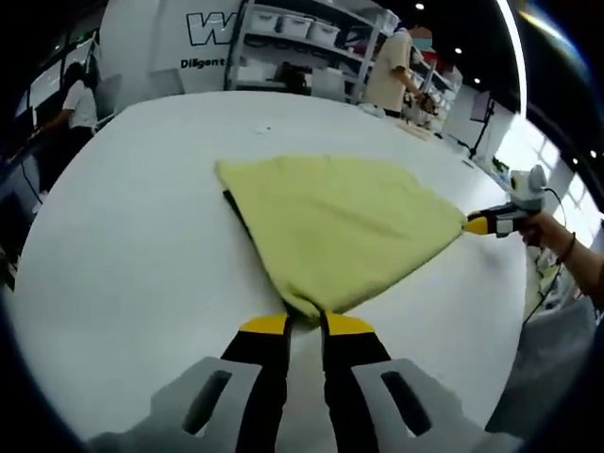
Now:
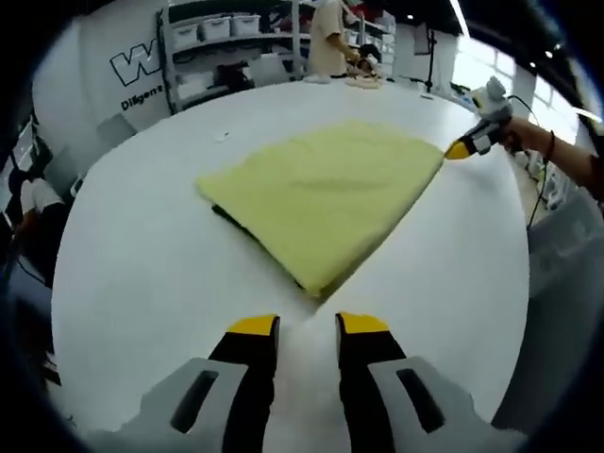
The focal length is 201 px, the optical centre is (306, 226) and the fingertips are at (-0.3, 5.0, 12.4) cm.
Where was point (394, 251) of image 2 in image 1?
[389, 305]
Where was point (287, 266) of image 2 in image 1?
[276, 282]
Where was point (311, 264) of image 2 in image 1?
[305, 290]
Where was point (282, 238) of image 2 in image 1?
[283, 252]
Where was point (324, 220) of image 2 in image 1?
[331, 250]
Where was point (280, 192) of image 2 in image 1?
[298, 206]
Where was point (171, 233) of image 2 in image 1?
[173, 202]
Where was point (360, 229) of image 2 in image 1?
[363, 273]
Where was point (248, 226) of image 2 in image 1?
[250, 227]
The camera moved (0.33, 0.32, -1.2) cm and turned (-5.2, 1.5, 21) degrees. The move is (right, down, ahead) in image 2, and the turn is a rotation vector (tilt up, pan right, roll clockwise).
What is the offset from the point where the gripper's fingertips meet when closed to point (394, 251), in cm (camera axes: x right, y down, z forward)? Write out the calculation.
In image 1: (389, 305)
Lens distortion: too large to triangulate
Depth ≈ 17.2 cm
Right of the camera ≈ 8.1 cm
Down from the camera ≈ 2.3 cm
From the fingertips = (right, down, depth) − fingertips = (8.1, 2.3, 17.2) − (-0.3, 5.0, 12.4) = (8.4, -2.7, 4.8) cm
If I closed now, would that point be between the fingertips? no
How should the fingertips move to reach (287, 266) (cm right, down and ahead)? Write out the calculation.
In image 1: (276, 282)
Lens distortion: small
Without the rotation = (276, 282) rotated by (5.2, -1.5, -21) degrees = (290, 271)
Shift in y = 271 − 266 = 5 px, too small to triangulate
Depth ≈ 15.6 cm
Right of the camera = (x − centre x) × depth ÷ focal length = (287 − 306) × 15.6 ÷ 201 = -1.5 cm
Down from the camera = (y − centre y) × depth ÷ focal length = (266 − 226) × 15.6 ÷ 201 = 3.1 cm
From the fingertips = (right, down, depth) − fingertips = (-1.5, 3.1, 15.6) − (-0.3, 5.0, 12.4) = (-1.2, -1.9, 3.2) cm
If I closed now, would that point be between the fingertips? no
